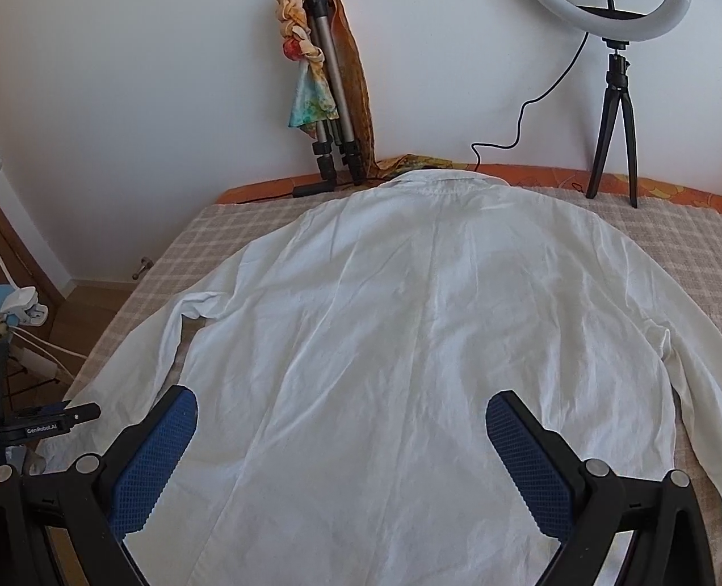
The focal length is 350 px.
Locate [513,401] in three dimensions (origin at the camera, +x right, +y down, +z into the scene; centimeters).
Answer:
(4.7, 3.3, 9.5)

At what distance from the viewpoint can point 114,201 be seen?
2.453ft

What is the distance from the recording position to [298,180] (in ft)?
1.878

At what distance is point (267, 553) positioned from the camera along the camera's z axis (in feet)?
0.565

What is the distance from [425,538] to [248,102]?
0.608 metres

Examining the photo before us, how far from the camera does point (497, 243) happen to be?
1.092 feet

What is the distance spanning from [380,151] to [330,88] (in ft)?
0.452

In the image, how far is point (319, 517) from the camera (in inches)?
7.39

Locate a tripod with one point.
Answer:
(617, 78)

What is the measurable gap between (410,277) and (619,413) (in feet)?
0.720

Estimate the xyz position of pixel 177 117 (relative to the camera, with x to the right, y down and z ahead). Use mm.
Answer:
(-342, -337, 532)

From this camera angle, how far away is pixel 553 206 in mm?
352

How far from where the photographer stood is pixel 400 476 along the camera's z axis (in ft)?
0.654

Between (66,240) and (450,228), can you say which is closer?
(450,228)

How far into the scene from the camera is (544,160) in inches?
17.66

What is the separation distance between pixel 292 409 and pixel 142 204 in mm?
762

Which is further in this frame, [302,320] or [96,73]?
[96,73]

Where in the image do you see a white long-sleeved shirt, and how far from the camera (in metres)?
(423, 331), 0.278 metres

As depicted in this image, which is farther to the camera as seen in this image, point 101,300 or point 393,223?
point 101,300
